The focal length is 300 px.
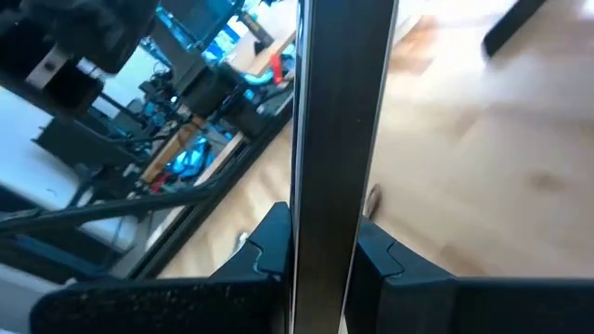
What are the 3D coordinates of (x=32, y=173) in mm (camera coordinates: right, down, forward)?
(-2968, 117, 3367)

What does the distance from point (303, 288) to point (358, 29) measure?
0.198 feet

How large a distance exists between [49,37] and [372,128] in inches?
8.60

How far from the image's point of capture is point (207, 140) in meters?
1.79

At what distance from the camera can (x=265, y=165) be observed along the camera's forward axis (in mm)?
457

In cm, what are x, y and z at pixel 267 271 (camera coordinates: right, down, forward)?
(-0.6, 2.2, 6.1)

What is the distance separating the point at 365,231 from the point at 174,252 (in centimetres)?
49.1

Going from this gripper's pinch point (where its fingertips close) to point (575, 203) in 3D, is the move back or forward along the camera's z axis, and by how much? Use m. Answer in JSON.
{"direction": "forward", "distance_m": 0.047}

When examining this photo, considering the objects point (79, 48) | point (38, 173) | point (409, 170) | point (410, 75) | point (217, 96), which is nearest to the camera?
point (79, 48)

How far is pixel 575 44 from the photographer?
0.685 feet

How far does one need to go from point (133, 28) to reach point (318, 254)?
18.5cm

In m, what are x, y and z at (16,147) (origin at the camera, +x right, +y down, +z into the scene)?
(-3.116, -0.185, 3.336)

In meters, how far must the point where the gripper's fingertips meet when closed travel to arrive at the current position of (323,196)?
0.04

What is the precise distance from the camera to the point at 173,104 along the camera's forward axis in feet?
5.63

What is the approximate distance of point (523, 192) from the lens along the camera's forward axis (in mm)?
177

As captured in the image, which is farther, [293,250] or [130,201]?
[130,201]

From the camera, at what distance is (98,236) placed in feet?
11.78

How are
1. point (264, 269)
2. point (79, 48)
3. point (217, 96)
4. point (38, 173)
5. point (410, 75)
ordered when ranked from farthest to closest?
point (38, 173)
point (217, 96)
point (410, 75)
point (79, 48)
point (264, 269)

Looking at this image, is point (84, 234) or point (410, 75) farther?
point (84, 234)

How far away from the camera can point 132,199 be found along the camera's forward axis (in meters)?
0.46

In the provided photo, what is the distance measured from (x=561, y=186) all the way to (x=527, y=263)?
4.8 centimetres

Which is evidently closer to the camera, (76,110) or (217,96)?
(76,110)

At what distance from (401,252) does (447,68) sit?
0.912 ft

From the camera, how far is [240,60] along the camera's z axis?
1.87 m

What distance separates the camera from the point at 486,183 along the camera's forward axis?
7.72 inches

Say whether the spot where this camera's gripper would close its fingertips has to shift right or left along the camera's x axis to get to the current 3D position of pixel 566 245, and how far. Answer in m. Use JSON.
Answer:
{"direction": "right", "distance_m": 0.124}

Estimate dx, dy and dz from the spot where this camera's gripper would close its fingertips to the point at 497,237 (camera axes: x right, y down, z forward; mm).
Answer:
(106, 24, 64)
